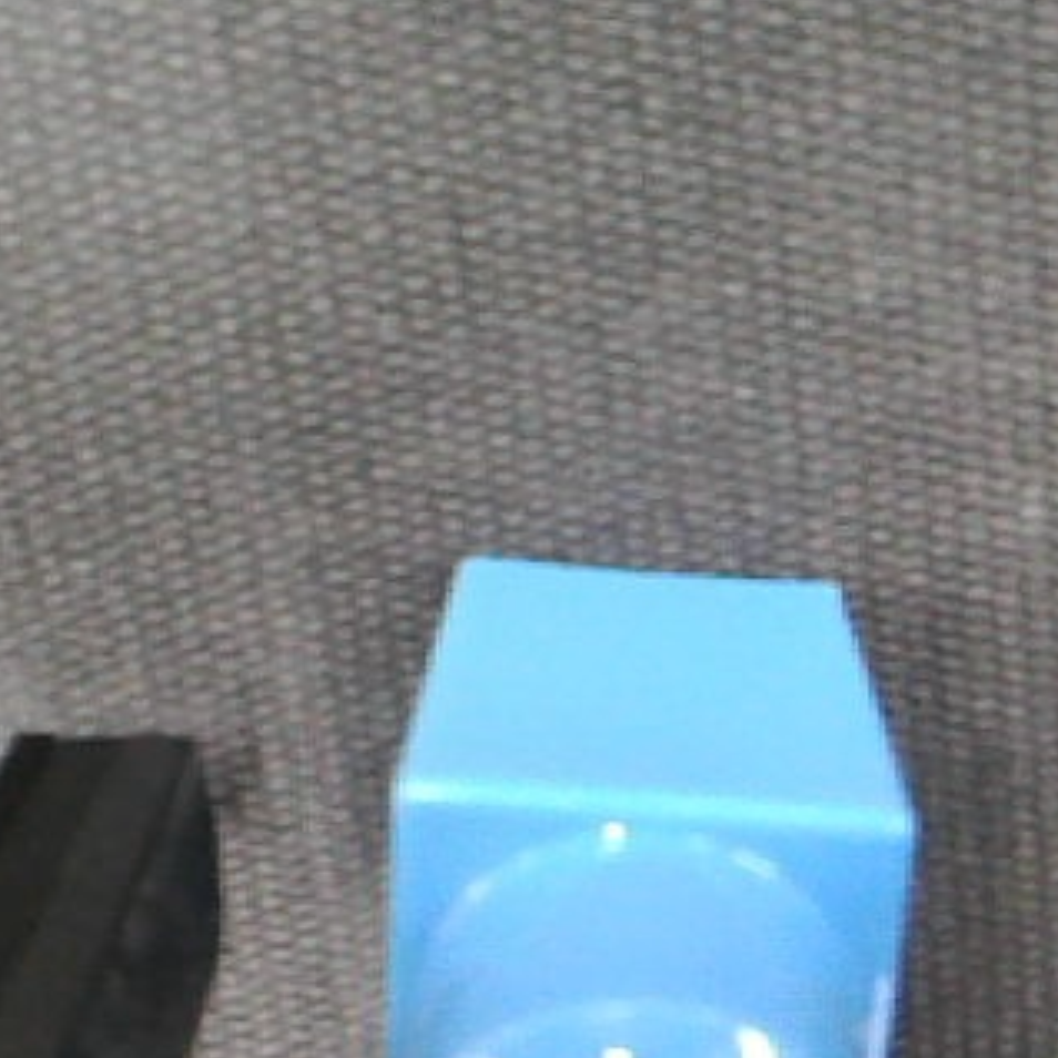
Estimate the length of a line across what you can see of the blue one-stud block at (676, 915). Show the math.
Real size ≈ 3.1 cm
Edges: (387, 905), (905, 924)
Size in pixels = √((905 − 387)² + (924 − 905)²) = 518 px
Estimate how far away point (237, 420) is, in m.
0.131
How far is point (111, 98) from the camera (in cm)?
12.2
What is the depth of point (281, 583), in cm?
13.4
